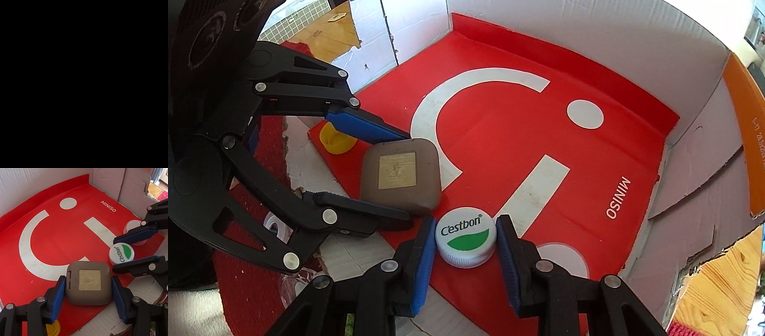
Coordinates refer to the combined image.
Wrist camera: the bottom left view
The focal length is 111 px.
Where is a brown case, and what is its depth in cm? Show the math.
Position in the image: (88, 282)
Edges: (66, 283), (111, 283)
Apparent span = 111 - 66 = 45 px
Actual span ≈ 4.5 cm
Depth = focal length × actual span / apparent span = 111 × 4.5 / 45 = 11.1 cm
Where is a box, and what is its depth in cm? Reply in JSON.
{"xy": [16, 171], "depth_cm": 10.9}
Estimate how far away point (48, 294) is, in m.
0.084
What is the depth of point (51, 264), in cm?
13.4
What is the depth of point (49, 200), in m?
0.186
